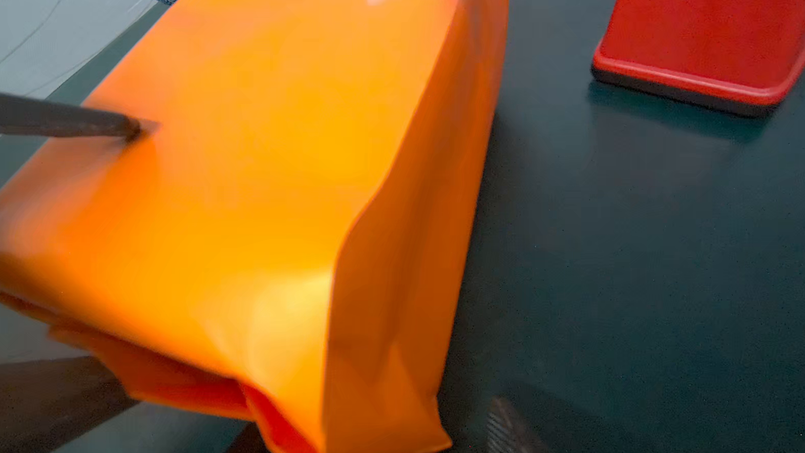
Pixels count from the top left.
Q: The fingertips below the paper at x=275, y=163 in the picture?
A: Yes.
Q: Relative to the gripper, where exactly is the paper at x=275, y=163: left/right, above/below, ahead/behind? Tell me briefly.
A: Head 2.0cm to the left, 6.6cm up and 0.4cm forward.
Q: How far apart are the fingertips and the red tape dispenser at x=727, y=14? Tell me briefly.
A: 16.0cm.
